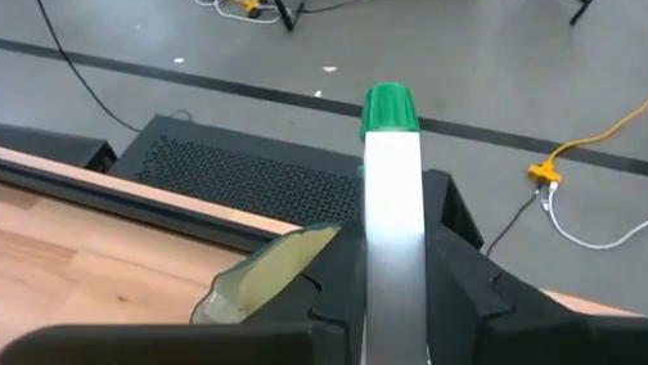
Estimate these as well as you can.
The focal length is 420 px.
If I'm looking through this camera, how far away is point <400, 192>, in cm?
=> Around 9.8 centimeters.
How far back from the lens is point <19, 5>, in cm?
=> That's 251.0 centimeters.
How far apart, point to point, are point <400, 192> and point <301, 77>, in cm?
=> Straight line: 184.6 centimeters.
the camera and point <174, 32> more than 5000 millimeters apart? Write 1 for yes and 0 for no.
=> 0
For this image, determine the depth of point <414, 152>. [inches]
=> Roughly 4.0 inches.
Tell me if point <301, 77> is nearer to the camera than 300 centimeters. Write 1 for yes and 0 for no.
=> 1
